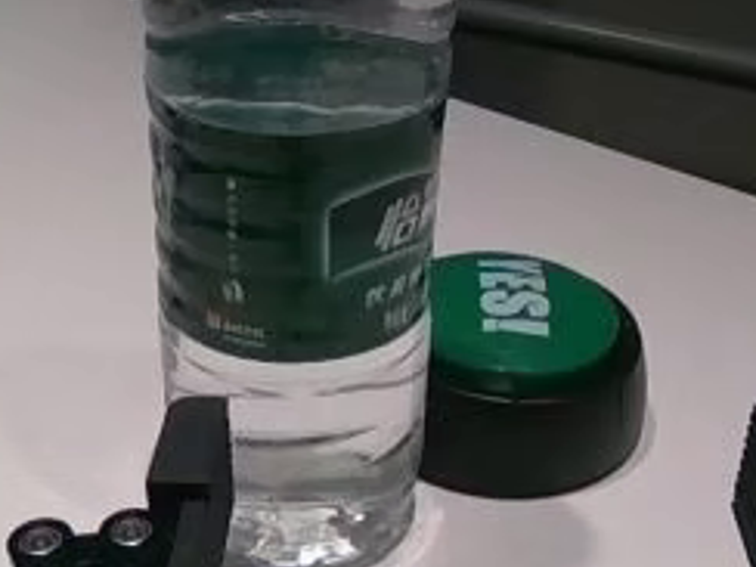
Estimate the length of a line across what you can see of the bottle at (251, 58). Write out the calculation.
Physical size ~ 6.0 cm
Endpoints: (144, 58), (450, 58)
Apparent size = 450 - 144 = 306 px
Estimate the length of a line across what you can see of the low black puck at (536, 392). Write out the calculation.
Physical size ~ 6.6 cm
Endpoints: (531, 496), (543, 258)
Apparent size = sqrt((543 - 531)**2 + (496 - 258)**2) = 238 px
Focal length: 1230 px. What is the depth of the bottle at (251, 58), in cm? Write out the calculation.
Depth = focal length * physical size / apparent size = 1230 * 6.0 / 306 = 24.1 cm
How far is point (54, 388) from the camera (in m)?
0.35
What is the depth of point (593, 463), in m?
0.33
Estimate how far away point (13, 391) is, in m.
0.35
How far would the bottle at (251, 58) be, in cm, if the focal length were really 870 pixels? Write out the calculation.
Depth = focal length * physical size / apparent size = 870 * 6.0 / 306 = 17.1 cm
